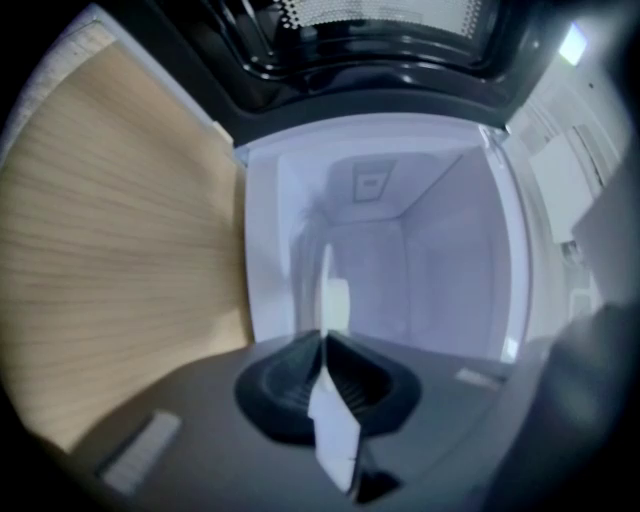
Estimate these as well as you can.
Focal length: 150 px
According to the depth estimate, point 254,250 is 10cm from the camera.
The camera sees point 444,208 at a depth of 15cm.
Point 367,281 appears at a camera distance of 34cm.
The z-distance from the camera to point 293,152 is 10cm.
